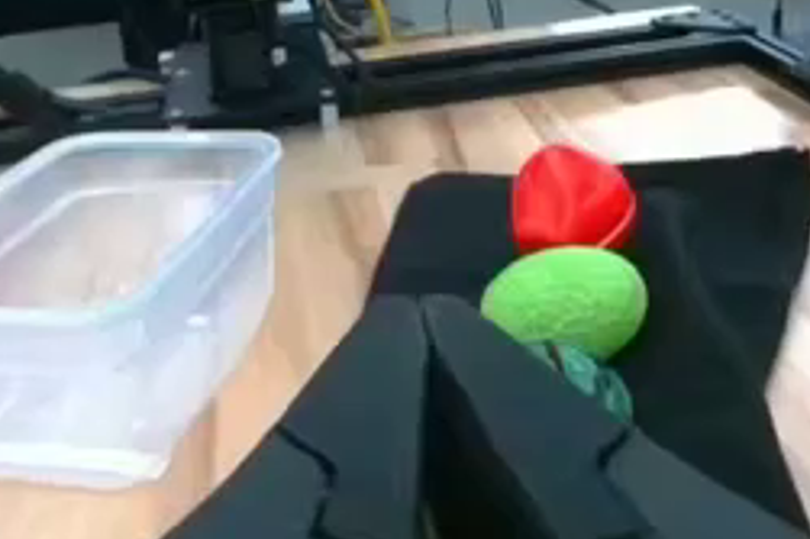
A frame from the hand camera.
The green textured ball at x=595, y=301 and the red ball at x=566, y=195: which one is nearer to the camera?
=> The green textured ball is closest.
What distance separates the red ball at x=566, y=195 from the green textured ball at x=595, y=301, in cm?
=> It's about 8.6cm.
